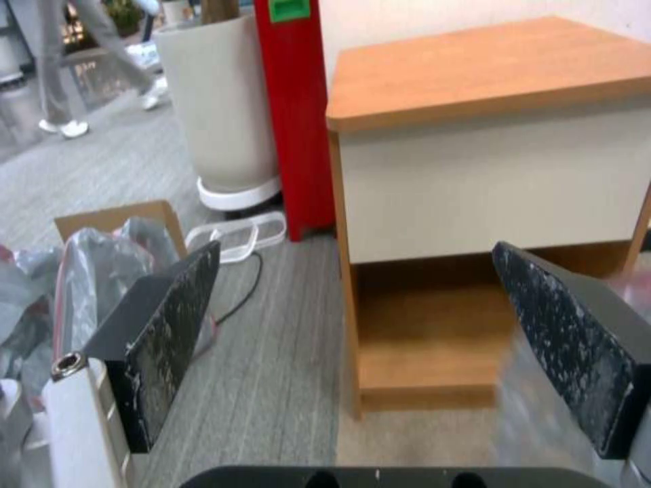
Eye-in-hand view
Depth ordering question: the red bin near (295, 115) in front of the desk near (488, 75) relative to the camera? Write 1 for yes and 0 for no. 0
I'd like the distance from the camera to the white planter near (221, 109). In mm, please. 969 millimeters.
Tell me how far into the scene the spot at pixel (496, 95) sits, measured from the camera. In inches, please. 13.5 inches.
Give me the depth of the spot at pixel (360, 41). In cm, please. 66.4 centimeters.
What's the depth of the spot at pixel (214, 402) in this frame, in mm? 677 millimeters.
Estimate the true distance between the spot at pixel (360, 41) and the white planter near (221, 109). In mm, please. 482 millimeters.
